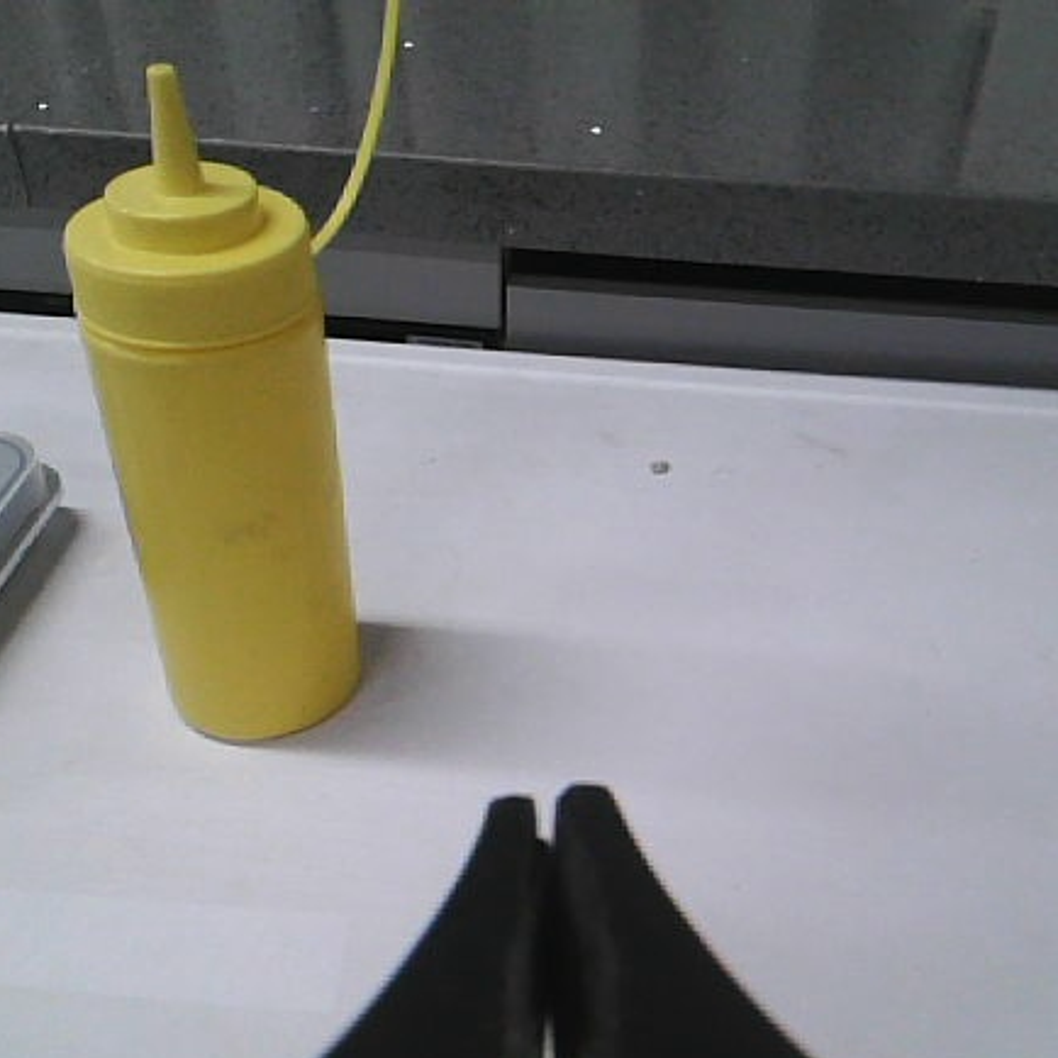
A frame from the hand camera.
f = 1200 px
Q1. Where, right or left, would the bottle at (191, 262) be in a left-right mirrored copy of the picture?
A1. right

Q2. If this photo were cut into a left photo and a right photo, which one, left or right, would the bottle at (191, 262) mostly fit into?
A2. left

